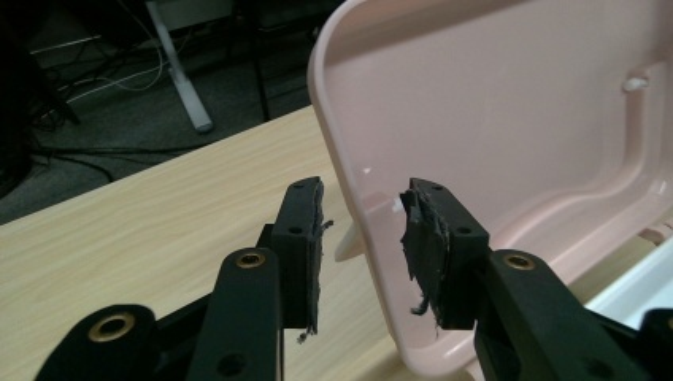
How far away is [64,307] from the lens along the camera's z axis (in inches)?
11.91

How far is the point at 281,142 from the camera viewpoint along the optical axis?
17.09 inches

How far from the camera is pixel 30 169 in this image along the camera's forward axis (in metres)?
1.23

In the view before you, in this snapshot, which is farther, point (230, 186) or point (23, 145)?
point (23, 145)

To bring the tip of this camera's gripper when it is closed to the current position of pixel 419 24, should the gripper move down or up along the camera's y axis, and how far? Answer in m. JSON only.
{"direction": "up", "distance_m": 0.075}

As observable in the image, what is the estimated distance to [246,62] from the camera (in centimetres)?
165.7

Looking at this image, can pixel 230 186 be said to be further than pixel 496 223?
Yes

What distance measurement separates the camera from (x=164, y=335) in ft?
0.20

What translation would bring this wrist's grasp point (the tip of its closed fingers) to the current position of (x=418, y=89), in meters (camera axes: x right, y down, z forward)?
(0.027, -0.052, 0.040)

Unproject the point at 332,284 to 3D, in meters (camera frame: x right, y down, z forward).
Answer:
(-0.004, 0.086, 0.314)

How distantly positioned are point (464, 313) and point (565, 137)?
0.565 feet

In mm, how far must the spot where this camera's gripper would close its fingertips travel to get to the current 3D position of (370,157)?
36

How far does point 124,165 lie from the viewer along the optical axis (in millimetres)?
1248

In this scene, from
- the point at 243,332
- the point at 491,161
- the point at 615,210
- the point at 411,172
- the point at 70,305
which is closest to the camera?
the point at 243,332

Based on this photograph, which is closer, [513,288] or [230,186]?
[513,288]

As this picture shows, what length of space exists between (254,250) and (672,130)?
0.889 ft

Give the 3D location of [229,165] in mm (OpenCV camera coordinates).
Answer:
(-127, -29, 408)

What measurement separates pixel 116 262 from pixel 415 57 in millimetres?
331

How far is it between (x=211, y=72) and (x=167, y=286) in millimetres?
1508

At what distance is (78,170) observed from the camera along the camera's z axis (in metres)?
1.23

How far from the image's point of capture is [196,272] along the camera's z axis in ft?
1.06

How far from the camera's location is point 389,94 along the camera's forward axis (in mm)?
143

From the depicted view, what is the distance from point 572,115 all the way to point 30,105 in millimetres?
1868

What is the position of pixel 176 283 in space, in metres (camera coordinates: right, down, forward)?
(-0.147, 0.085, 0.316)

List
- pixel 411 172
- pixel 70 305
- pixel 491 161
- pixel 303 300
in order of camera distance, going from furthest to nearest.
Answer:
1. pixel 70 305
2. pixel 491 161
3. pixel 411 172
4. pixel 303 300

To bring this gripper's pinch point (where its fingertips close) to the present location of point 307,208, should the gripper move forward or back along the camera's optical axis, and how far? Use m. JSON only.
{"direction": "back", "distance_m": 0.024}

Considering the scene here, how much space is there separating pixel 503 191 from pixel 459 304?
12.9 cm
